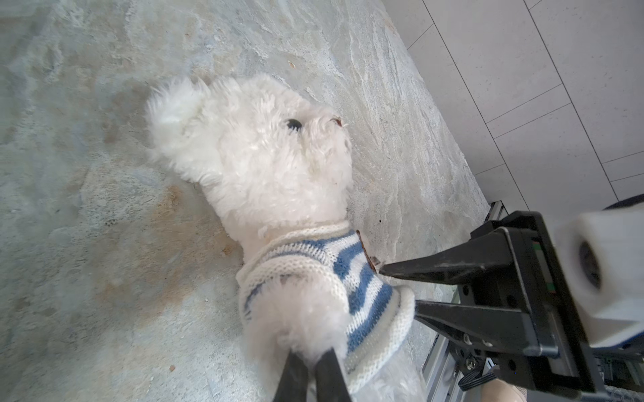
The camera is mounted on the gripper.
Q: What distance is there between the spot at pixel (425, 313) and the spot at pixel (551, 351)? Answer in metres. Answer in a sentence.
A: The spot at pixel (425, 313) and the spot at pixel (551, 351) are 0.062 m apart.
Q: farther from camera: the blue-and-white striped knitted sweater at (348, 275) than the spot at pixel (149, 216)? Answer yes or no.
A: no
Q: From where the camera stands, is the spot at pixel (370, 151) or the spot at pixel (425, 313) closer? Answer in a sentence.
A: Weighing the spot at pixel (370, 151) against the spot at pixel (425, 313) for camera distance, the nearer is the spot at pixel (425, 313).
